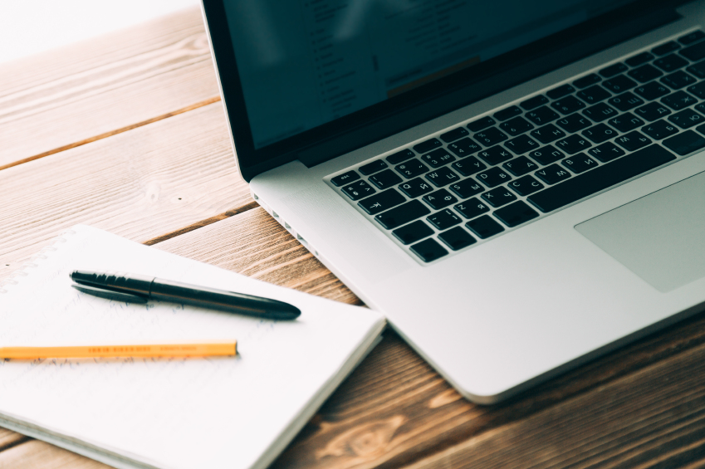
[request] The pen @ (x=177, y=294) — depth?
1: 36 centimetres
2: 25 centimetres
3: 52 centimetres
[reply] 3
[request] Depth to the spacebar key @ (x=601, y=178), please.
1: 31 centimetres
2: 57 centimetres
3: 17 centimetres
[reply] 2
[request] Tell me the distance from the viewpoint to the pen clip.
1: 109 centimetres
2: 53 centimetres
[reply] 2
[request] What's the distance from my viewpoint to pixel (x=575, y=144)?
1: 60 centimetres
2: 170 centimetres
3: 101 centimetres
4: 288 centimetres
[reply] 1
[request] Let me check the distance from the pen clip @ (x=110, y=293) to the pen @ (x=177, y=294).
1: 3 centimetres
2: 11 centimetres
3: 7 centimetres
4: 4 centimetres
[reply] 4
[request] Checking: how far is pixel (x=492, y=15) from my camera right now?
1: 170 centimetres
2: 103 centimetres
3: 281 centimetres
4: 63 centimetres
[reply] 4
[request] How far into the scene is pixel (x=364, y=30), counting from the camera?
1: 59 centimetres
2: 211 centimetres
3: 111 centimetres
[reply] 1
[request] How far is pixel (x=676, y=368) from the spacebar key @ (x=601, y=178)?
1: 26 centimetres
2: 14 centimetres
[reply] 2
